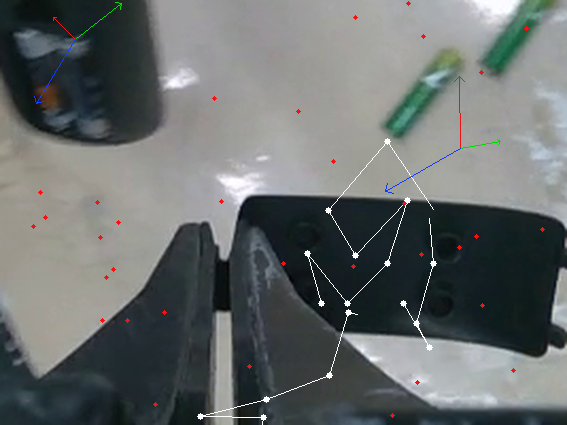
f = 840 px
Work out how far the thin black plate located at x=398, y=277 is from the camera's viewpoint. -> That's 14.7 centimeters.
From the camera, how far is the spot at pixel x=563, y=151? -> Depth: 34.2 centimeters.
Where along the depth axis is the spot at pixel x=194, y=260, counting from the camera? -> I'd say 12.1 centimeters.
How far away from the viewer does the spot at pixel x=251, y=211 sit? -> Approximately 14.6 centimeters.
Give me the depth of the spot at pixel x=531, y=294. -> 14.7 centimeters.
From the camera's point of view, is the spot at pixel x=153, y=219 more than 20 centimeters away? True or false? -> true
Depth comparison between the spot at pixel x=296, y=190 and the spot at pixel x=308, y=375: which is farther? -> The spot at pixel x=296, y=190 is further.
